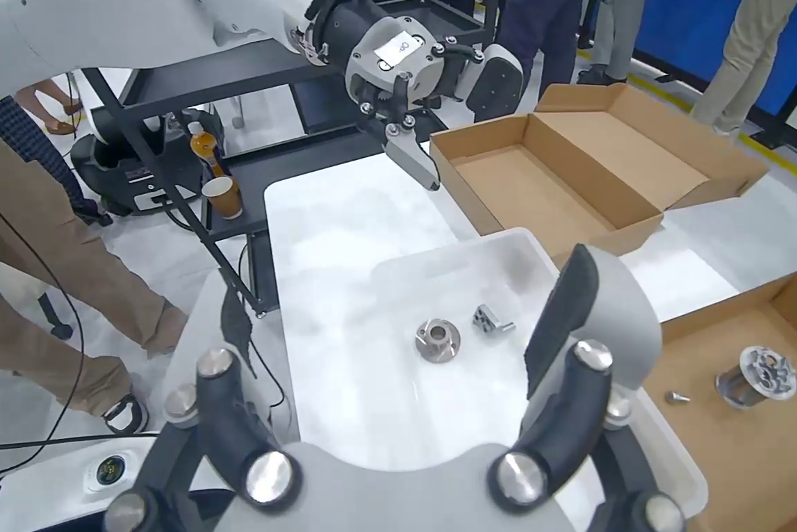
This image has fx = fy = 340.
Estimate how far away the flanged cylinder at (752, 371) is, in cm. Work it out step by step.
True size ≈ 5.5 cm
Opposite edges: (747, 347), (760, 402)
Apparent size = √((760 - 747)² + (402 - 347)²) = 57 px
Depth = focal length × true size / apparent size = 340 × 5.5 / 57 = 32.8 cm
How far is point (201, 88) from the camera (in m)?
0.638
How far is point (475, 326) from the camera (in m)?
0.417
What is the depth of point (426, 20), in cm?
84.6
